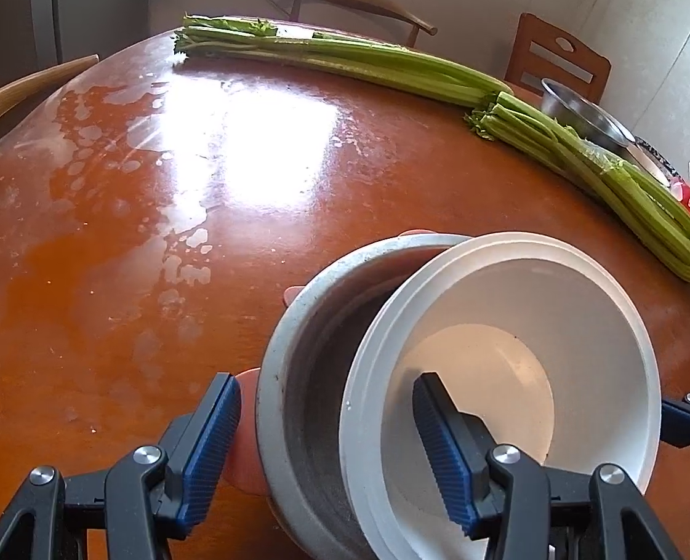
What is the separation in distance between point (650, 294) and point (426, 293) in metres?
0.394

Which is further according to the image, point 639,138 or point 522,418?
point 639,138

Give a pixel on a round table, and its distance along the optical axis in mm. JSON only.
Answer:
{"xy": [87, 253], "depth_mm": 180}

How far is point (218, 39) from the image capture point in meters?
0.340

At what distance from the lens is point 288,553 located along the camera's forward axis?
0.125m

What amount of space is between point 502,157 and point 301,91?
22.6 cm

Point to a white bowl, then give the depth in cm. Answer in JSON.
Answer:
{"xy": [511, 364], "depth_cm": 12.6}

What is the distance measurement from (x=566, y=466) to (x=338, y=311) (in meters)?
0.105

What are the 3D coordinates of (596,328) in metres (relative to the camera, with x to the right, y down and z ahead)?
(0.086, 0.016, 0.107)

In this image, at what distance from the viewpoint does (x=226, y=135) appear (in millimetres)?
273

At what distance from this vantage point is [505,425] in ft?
0.394

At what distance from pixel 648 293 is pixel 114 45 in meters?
1.193

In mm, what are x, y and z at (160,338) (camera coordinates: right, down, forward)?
(-90, 29, 167)

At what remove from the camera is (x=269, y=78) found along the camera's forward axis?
34.9 cm

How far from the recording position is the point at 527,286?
11.1 centimetres

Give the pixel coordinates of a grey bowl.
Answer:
[308,364]

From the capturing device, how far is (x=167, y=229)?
0.206m

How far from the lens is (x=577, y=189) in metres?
0.395

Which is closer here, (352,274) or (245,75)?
(352,274)

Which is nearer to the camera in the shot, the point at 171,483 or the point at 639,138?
the point at 171,483
